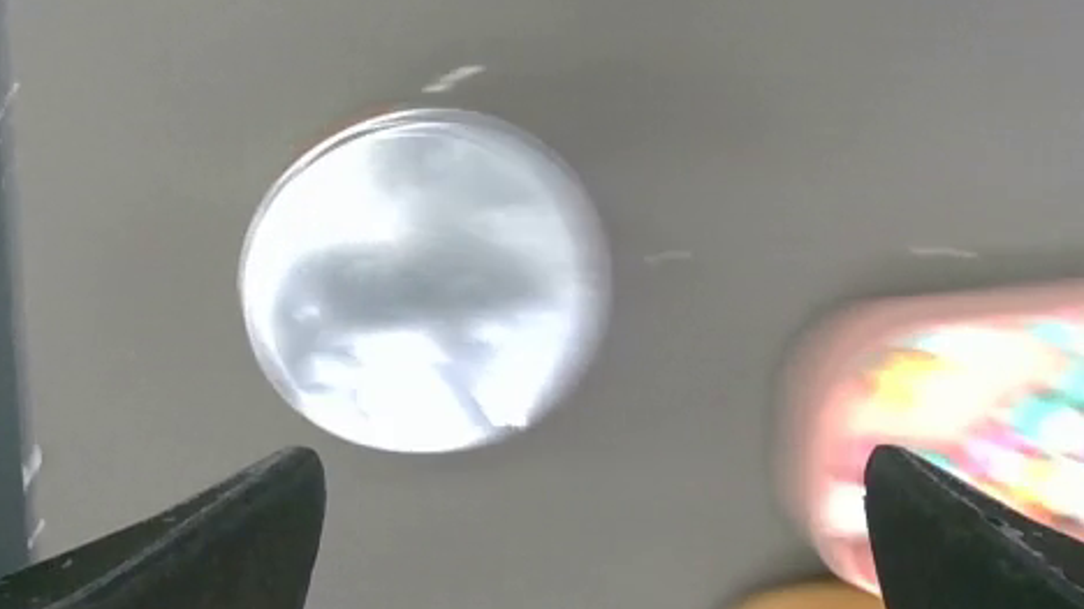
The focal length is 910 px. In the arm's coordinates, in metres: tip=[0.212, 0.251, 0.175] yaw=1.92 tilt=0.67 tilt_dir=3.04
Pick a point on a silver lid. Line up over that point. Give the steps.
Silver lid: at (425, 279)
Spot straight below the gripper: (486, 329)
Offset right in the picture ≈ -0.015 m
Offset up in the picture ≈ 0.014 m
Picture right, in the arm's axes = (cos(yaw), sin(yaw)) = (cos(1.92), sin(1.92)) = (-0.342, 0.940)
Picture up, in the arm's axes = (-sin(yaw), cos(yaw)) = (-0.940, -0.342)
Move = offset right · picture right + offset up · picture up = -0.015 · (-0.342, 0.940) + 0.014 · (-0.940, -0.342) = (-0.008, -0.019) m
Target = tip + move = (0.212, 0.251) + (-0.008, -0.019) = (0.204, 0.232) m
Length of the move = √((-0.008)² + (-0.019)²) = 0.021 m
Lined up already (within 0.02 m)? 0.021 ≥ 0.02, so no
